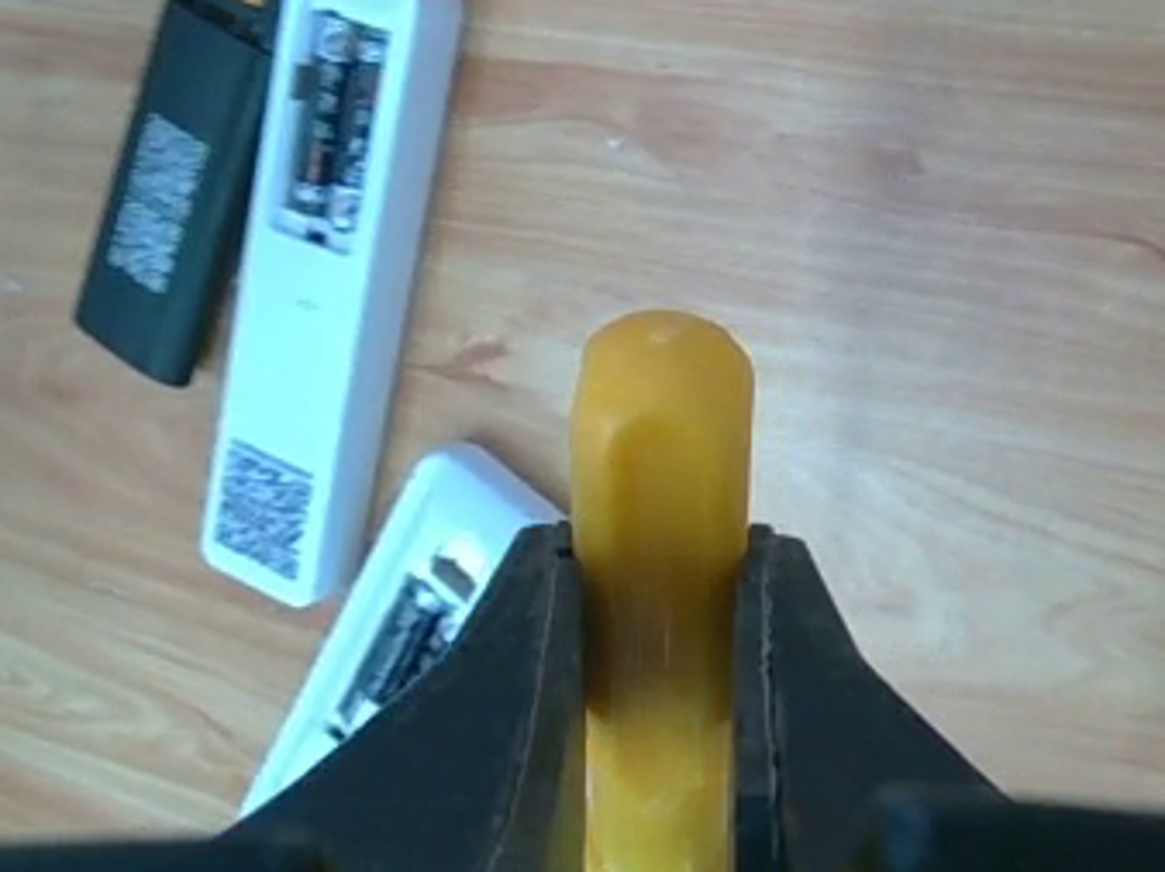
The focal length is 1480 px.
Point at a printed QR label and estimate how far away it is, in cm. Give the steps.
Pixel: (167, 163)
Edge pixels: (133, 277), (178, 124)
Apparent size = sqrt((178 - 133)^2 + (277 - 124)^2) = 159 px
Actual size: about 4.0 cm
Depth = focal length * actual size / apparent size = 1480 * 4.0 / 159 = 37.2 cm
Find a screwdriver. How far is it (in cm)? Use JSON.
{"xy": [663, 370], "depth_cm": 12.0}
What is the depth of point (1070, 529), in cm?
28.8
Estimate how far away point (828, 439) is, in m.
0.308
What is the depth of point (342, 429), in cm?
33.9
